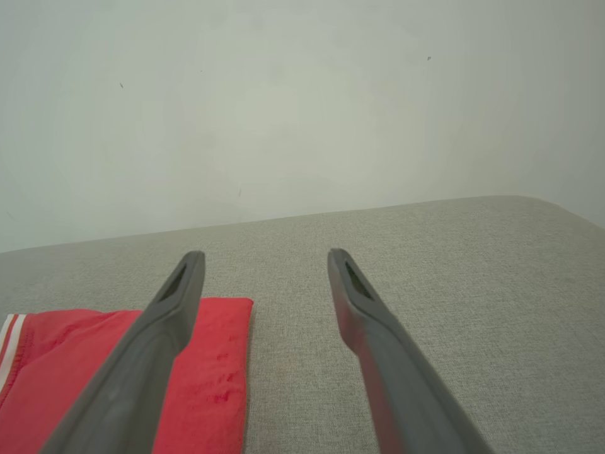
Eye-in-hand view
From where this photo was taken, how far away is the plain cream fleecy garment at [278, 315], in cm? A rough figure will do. The camera can't see the plain cream fleecy garment from here.
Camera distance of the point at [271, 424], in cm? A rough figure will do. Approximately 19 centimetres
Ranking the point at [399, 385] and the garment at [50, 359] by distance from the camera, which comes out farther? The garment at [50, 359]
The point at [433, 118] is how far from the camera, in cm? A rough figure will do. Approximately 61 centimetres
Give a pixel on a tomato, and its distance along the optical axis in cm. This photo doesn't show any tomato.
